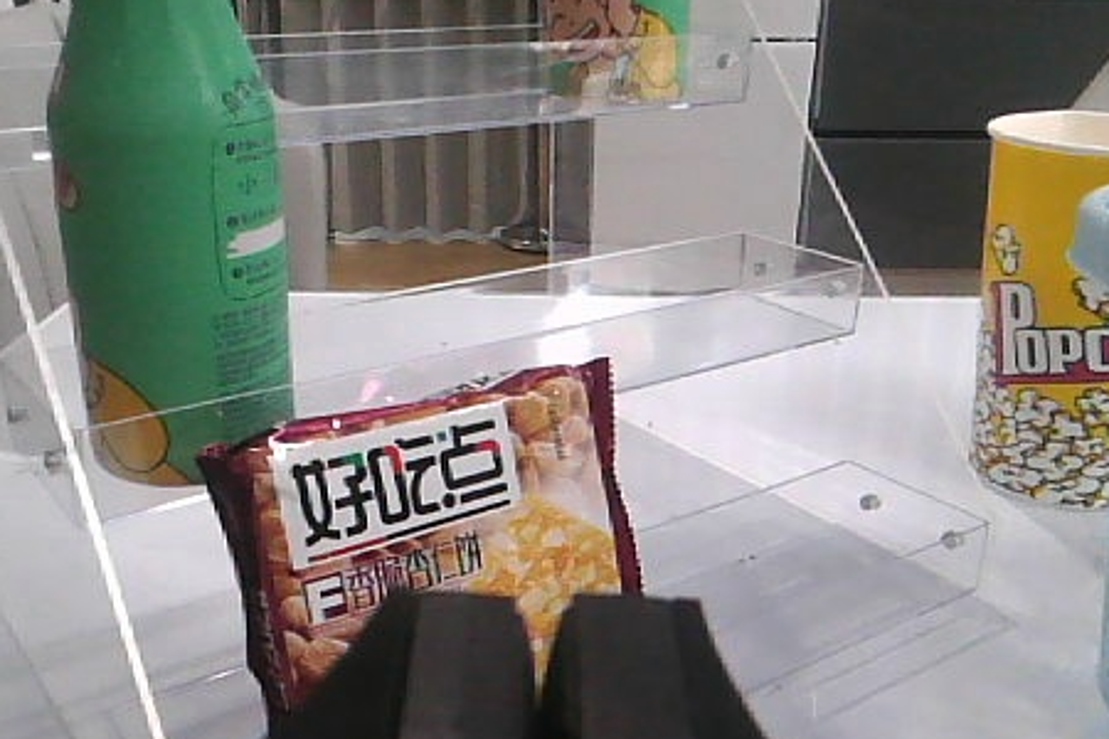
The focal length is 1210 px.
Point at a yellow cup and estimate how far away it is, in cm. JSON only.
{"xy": [1048, 368], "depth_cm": 57.3}
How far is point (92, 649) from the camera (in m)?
0.477
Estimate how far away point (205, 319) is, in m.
0.363
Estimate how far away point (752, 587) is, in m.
0.526
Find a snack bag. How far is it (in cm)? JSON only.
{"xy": [474, 486], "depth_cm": 37.9}
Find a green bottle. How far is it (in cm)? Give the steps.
Location: (161, 104)
Endpoints: (55, 183), (278, 162)
Size in pixels = √((278 - 55)² + (183 - 162)²) = 224 px
Actual size ≈ 6.4 cm
Depth = focal length × actual size / size in pixels = 1210 × 6.4 / 224 = 34.6 cm
